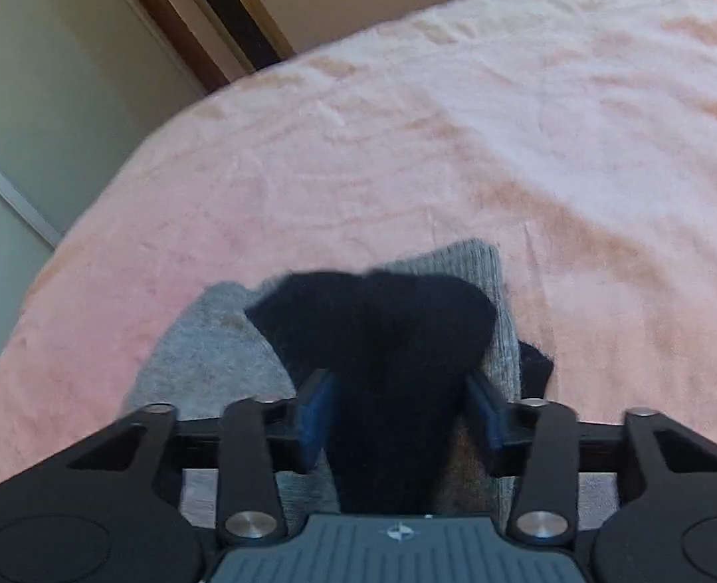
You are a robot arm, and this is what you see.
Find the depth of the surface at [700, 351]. 14.2 centimeters
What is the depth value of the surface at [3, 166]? 80.7 centimeters
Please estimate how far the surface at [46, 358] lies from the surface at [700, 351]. 52.7 centimeters
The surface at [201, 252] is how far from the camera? 38.2 centimeters
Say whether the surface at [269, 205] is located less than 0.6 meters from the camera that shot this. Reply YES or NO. YES
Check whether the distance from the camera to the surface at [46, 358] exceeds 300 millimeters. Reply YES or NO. YES
